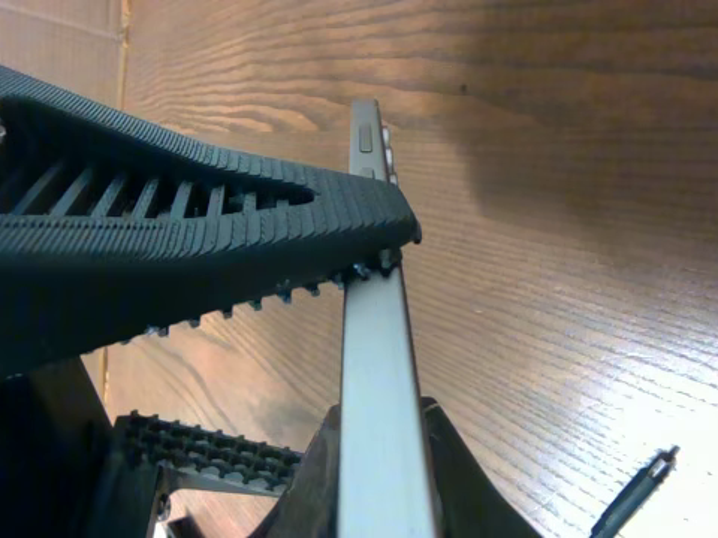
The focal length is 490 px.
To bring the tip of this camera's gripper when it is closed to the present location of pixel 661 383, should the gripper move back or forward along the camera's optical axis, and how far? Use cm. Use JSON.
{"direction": "forward", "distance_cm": 6.6}

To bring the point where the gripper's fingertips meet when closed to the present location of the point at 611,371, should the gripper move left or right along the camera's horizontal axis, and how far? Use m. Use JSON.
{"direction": "right", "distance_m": 0.090}

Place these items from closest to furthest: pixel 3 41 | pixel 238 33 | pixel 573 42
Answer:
1. pixel 573 42
2. pixel 238 33
3. pixel 3 41

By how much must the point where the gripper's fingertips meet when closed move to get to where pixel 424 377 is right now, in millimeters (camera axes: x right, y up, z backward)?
(31, -21, -151)

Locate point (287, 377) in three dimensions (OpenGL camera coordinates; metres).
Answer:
(-0.050, -0.077, -0.347)

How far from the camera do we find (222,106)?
43.6 centimetres

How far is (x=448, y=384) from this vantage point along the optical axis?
0.233m

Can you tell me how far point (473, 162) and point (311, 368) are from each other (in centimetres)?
17.6

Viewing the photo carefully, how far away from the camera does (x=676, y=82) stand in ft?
0.516

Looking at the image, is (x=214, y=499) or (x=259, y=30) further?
(x=214, y=499)

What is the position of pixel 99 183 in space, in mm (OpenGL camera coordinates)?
(-44, 15, -83)

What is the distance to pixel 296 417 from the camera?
0.338 meters

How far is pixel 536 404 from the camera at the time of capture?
0.197 m

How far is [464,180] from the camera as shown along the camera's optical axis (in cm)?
22.6

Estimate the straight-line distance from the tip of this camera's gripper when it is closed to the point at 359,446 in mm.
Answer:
32

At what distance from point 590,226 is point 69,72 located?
2.348 ft

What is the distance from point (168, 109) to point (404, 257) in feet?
1.358

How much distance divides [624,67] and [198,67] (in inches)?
16.55

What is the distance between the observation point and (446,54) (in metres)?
0.234

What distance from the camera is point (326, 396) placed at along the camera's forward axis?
310mm

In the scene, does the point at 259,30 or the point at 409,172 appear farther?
the point at 259,30

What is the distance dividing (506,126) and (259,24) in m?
0.259

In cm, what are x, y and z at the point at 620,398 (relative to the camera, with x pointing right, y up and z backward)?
(9.4, -4.6, -17.1)

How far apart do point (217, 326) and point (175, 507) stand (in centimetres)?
23.3

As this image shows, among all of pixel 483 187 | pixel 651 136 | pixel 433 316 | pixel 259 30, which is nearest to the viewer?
pixel 651 136

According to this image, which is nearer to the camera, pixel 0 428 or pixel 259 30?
pixel 0 428

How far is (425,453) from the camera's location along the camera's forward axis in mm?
64
